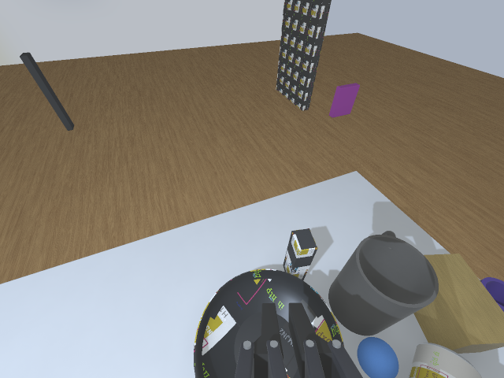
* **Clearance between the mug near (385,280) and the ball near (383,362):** 0.006 m
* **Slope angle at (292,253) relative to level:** 90°
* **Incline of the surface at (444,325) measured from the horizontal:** 90°
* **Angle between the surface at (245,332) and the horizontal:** 0°
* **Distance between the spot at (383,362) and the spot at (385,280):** 0.094 m
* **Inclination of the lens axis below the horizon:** 46°
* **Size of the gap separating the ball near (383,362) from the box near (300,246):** 0.092 m
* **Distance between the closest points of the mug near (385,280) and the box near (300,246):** 0.037 m
